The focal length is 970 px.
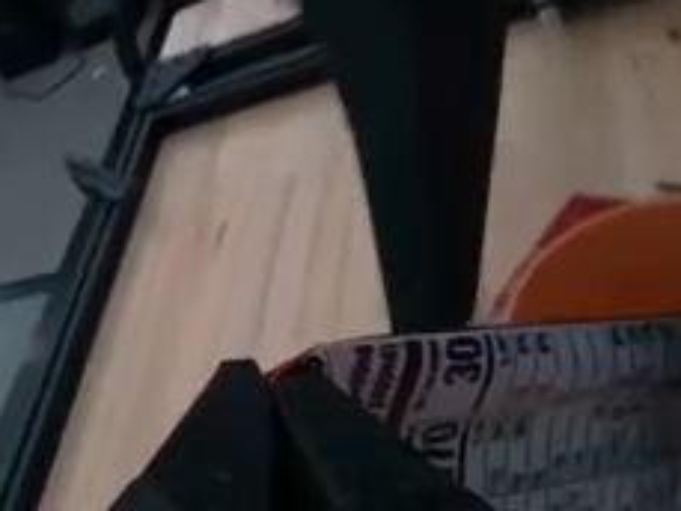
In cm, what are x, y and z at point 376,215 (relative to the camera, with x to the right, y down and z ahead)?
(0.5, -0.6, 15.5)

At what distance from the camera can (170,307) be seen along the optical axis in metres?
0.628

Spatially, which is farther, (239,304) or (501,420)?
(239,304)

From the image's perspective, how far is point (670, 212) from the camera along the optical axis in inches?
13.93

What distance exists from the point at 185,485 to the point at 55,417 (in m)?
0.553

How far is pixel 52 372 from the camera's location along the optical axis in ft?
2.004

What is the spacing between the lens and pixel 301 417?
9.0 cm

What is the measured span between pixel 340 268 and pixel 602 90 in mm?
182

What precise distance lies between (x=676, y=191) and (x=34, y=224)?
2321 millimetres

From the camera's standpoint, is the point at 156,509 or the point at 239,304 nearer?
the point at 156,509

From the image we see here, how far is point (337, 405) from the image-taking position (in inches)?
3.69

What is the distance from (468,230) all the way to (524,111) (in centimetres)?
45.9

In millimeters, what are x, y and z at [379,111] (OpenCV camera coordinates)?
(5, -22, 150)

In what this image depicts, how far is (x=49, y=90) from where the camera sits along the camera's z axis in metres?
3.118

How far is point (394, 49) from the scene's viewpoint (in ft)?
0.479

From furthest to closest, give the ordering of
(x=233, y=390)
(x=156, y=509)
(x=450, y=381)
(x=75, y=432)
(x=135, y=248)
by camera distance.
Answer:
(x=135, y=248), (x=75, y=432), (x=450, y=381), (x=233, y=390), (x=156, y=509)

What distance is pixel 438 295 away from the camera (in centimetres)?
15.5

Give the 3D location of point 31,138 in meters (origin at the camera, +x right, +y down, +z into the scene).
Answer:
(-0.980, -0.373, 2.945)

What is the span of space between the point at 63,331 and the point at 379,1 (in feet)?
1.759

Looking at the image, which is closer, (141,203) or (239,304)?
(239,304)

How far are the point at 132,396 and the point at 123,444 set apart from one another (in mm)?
34

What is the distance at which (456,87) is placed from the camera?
0.507 ft

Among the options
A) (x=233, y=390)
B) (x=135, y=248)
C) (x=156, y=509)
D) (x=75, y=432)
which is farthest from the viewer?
(x=135, y=248)
